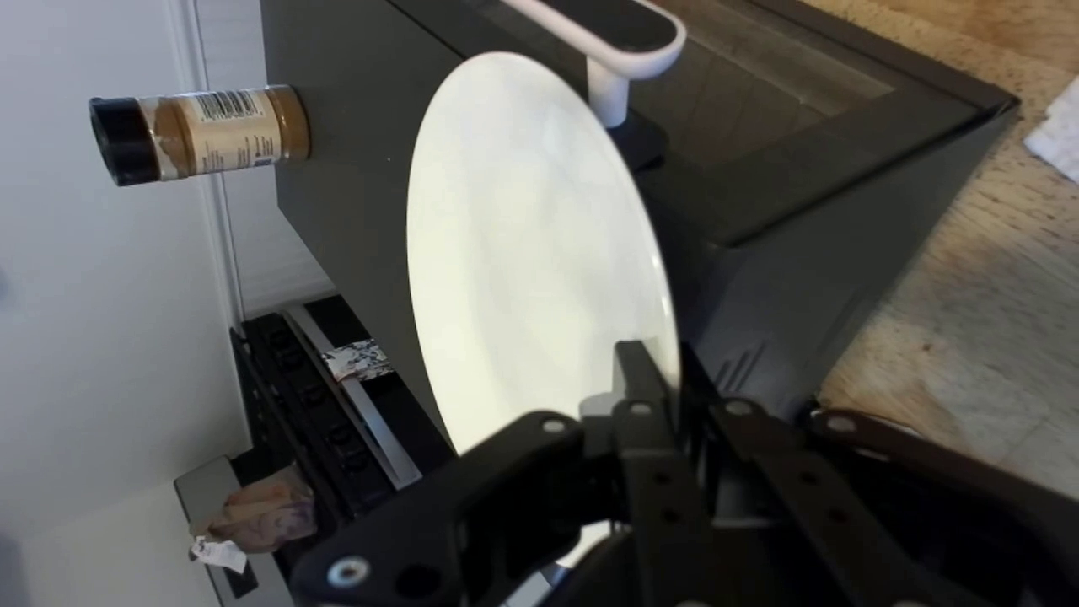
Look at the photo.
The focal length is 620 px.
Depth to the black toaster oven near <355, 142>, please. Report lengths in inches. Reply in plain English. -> Relative to the camera, the black toaster oven near <355, 142> sits at a depth of 12.3 inches.
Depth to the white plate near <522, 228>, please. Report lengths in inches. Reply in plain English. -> Relative to the camera, the white plate near <522, 228> sits at a depth of 7.9 inches.
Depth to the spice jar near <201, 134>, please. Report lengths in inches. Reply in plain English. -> Relative to the camera, the spice jar near <201, 134> sits at a depth of 12.8 inches.
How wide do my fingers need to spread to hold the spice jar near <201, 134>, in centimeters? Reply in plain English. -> The span of the spice jar near <201, 134> from edge to edge is 4.4 centimeters.
